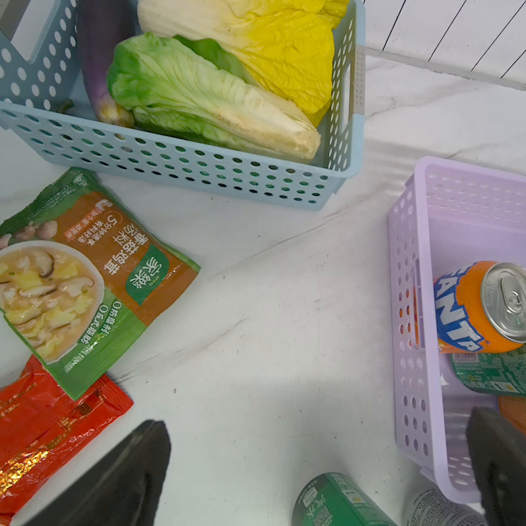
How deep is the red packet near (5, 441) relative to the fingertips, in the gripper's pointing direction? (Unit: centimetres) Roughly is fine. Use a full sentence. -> Along where the gripper points, the separation between its tips and the red packet near (5, 441) is 7 centimetres.
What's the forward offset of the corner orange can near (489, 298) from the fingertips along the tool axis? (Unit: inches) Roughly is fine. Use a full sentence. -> Along the tool axis, the corner orange can near (489, 298) sits beyond the tool tip by 4 inches.
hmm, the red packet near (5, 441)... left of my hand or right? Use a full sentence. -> The red packet near (5, 441) is positioned to the gripper's left.
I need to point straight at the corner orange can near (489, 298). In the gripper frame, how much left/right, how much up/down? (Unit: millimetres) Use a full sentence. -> Aligning the claw with the corner orange can near (489, 298) in the gripper's own frame takes 131 millimetres to the right and 29 millimetres down.
